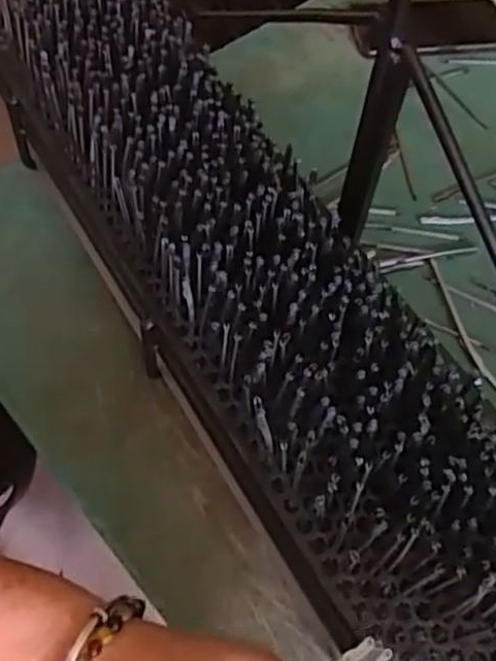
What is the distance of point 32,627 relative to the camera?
0.29 m

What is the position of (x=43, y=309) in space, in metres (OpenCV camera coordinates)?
(-0.151, -0.018, 0.513)

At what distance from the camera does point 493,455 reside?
342 mm

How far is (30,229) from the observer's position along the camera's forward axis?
540mm

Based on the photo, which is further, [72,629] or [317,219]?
[317,219]

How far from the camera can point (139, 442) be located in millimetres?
471

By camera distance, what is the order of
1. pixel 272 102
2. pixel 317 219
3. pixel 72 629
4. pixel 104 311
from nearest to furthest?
pixel 72 629, pixel 317 219, pixel 104 311, pixel 272 102

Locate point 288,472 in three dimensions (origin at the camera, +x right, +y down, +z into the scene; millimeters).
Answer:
(22, 74, 371)

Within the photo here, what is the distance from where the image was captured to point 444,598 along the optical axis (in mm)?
345

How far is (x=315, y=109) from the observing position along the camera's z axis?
0.61 m

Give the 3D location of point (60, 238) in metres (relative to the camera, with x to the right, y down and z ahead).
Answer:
(-0.147, -0.074, 0.537)

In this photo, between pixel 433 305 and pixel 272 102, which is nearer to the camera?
pixel 433 305

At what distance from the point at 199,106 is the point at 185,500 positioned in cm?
25.7

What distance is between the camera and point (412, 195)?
0.58 m

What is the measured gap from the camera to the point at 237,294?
37.9cm

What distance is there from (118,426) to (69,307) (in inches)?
3.92

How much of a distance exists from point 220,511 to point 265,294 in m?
0.15

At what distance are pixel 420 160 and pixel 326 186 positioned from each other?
10.1cm

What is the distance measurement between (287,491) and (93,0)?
0.38 metres

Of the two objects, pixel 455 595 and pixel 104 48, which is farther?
pixel 104 48

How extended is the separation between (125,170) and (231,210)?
76 mm

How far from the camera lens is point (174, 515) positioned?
1.468 feet

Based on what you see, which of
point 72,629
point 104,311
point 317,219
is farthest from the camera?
point 104,311
